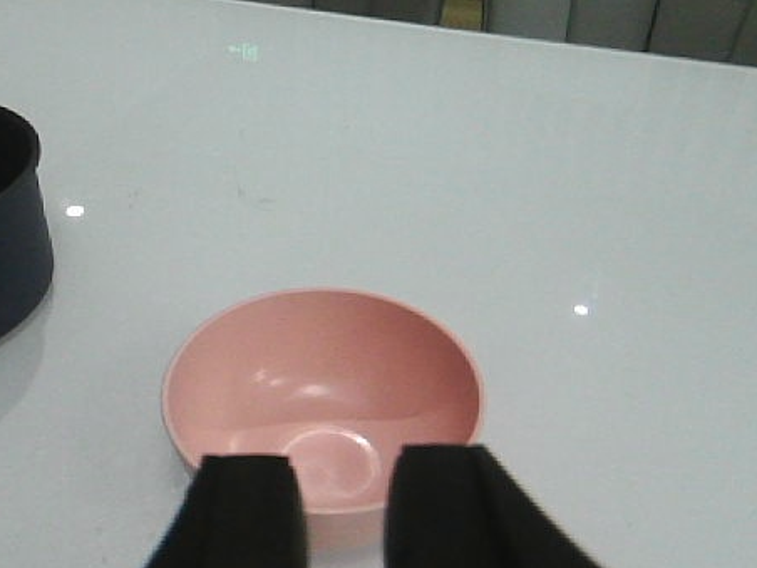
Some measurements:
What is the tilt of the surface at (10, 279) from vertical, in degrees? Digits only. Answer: 5
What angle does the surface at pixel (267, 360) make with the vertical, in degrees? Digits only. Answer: 27
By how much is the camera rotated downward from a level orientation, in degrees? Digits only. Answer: 36
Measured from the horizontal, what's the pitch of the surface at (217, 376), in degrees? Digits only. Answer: 64
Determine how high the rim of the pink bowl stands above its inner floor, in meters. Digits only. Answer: 0.05
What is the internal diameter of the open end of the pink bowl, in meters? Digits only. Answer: 0.12
